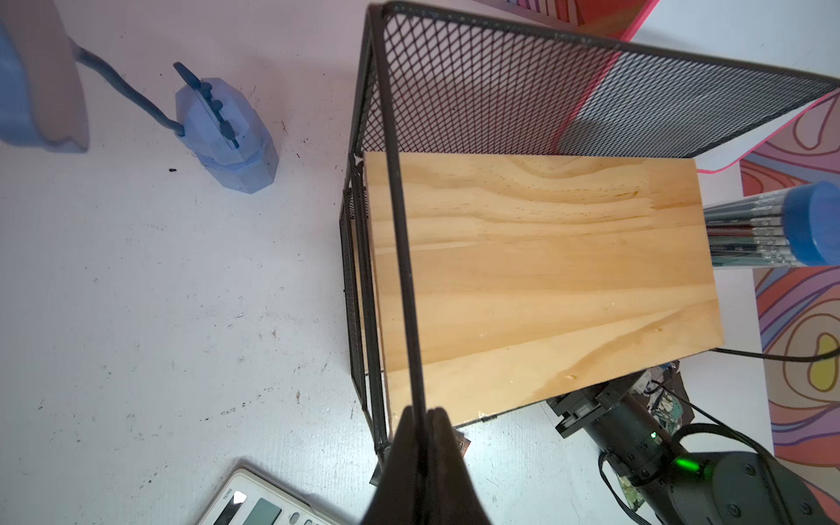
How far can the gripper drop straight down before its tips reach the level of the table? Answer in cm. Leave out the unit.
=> 22.8
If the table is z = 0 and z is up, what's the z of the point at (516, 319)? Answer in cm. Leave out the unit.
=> 16.7
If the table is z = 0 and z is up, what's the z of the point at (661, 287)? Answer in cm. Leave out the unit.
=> 16.9
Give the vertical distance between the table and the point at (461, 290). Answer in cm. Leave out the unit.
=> 16.7
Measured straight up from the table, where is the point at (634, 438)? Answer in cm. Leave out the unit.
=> 11.7
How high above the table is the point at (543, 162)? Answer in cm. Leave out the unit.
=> 16.7
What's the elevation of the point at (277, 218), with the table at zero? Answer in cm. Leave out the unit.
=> 0.0
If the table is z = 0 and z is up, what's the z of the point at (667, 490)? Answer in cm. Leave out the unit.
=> 13.5
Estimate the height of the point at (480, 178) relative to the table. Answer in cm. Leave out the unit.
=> 16.7
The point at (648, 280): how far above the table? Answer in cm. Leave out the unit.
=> 16.9
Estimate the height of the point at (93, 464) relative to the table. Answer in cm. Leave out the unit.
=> 0.0
